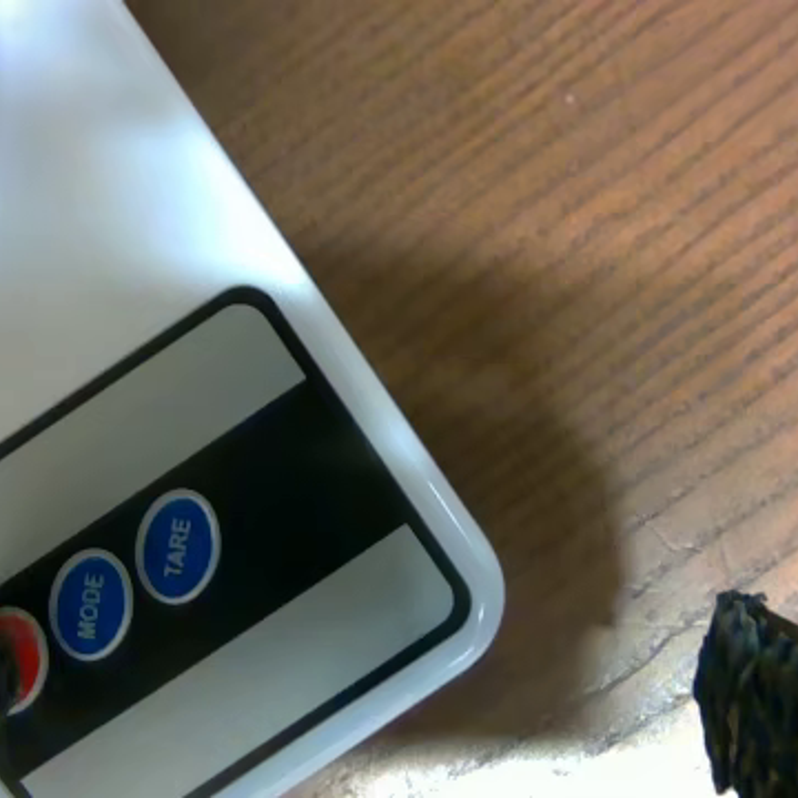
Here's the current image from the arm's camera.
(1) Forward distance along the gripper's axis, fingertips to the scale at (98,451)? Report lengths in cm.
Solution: 1.0 centimeters
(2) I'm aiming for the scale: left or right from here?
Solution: left
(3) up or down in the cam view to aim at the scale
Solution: up
